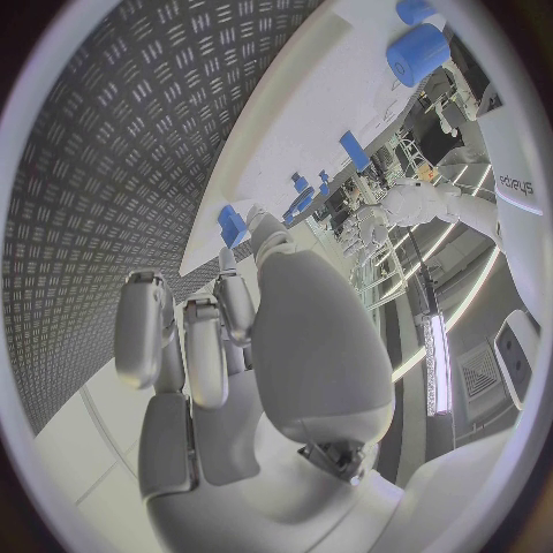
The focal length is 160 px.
Give the depth of the point at (237,207) relative to the camera. No need to be exact. The point at (237,207) has a depth from the camera of 142 mm.
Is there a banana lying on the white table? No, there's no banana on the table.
Can you tell how far the point at (286,111) is from the camera? No need to be exact. The point at (286,111) sits 65 mm from the camera.
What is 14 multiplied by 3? 42
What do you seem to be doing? Handling small blue parts at a table
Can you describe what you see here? A grey robotic hand holds a small blue piece by a white table with several other blue parts on it, and another robot hand and curved strips of light are visible beyond.
is the blue peg at (230,220) closer than 300 mm to the camera yes
